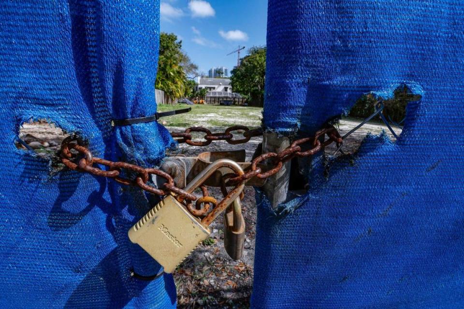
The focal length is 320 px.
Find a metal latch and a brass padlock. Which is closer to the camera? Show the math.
Metal latch: pixel (201, 164), depth ≈ 32.5 cm
Brass padlock: pixel (179, 223), depth ≈ 28.7 cm
Depths: 28.7 < 32.5
Answer: brass padlock
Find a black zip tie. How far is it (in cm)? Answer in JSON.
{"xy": [148, 118], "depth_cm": 31.2}
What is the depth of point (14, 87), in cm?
29.2
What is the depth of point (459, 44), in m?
0.307
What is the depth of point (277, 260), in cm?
36.7
